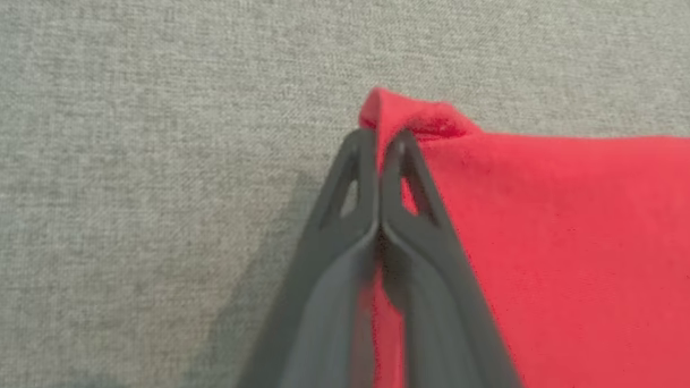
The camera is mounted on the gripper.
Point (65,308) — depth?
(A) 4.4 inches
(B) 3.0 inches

A

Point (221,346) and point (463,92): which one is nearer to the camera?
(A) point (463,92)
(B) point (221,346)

B

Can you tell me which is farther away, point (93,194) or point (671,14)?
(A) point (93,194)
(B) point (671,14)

B

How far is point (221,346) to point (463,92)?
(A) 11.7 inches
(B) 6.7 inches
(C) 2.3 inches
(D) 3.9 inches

D

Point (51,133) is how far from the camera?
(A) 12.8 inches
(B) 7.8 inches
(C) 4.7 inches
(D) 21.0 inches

C

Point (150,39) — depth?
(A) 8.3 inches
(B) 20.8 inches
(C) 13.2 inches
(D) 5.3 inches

D

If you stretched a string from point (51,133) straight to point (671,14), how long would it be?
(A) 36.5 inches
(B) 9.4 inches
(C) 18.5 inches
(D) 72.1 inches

B

